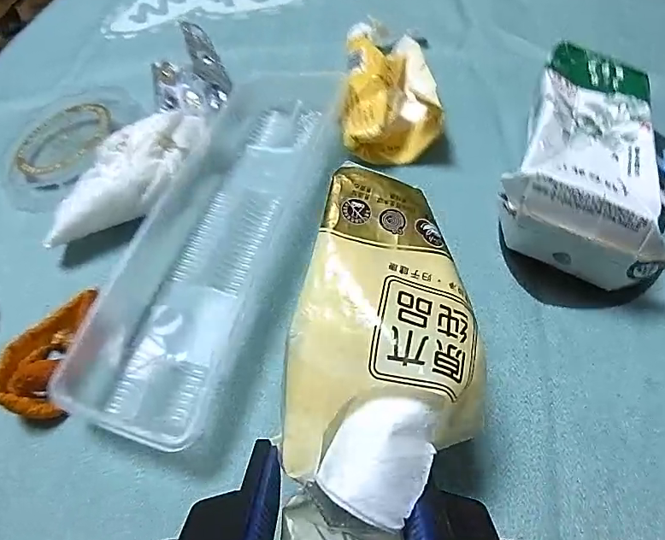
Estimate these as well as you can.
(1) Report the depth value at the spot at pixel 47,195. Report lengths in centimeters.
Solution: 24 centimeters
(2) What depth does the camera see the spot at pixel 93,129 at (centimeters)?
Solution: 26 centimeters
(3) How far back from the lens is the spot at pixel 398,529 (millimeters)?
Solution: 90 millimeters
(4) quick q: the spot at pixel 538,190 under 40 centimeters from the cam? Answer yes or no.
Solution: yes
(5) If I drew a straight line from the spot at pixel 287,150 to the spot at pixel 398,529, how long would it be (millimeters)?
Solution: 180 millimeters
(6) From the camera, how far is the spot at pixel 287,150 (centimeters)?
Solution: 23 centimeters
